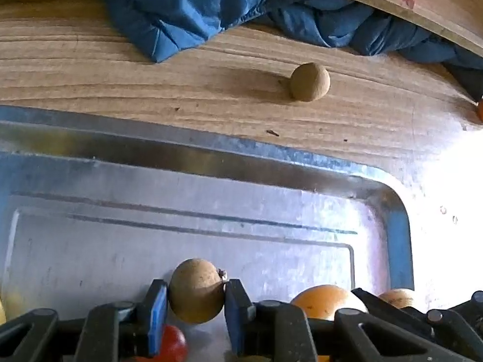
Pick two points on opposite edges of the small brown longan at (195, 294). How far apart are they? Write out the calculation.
Physical size ≈ 2.7 cm
Opposite edges: (193, 323), (198, 258)
Apparent size = √((198 - 193)² + (323 - 258)²) = 65 px
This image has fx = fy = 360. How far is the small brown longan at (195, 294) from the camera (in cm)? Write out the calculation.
Distance = focal length × physical size / apparent size = 360 × 2.7 / 65 = 15.0 cm
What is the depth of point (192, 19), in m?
0.220
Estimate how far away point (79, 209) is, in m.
0.184
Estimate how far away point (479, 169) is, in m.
0.282
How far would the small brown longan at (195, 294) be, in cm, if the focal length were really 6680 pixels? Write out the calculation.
Distance = focal length × physical size / apparent size = 6680 × 2.7 / 65 = 277.5 cm
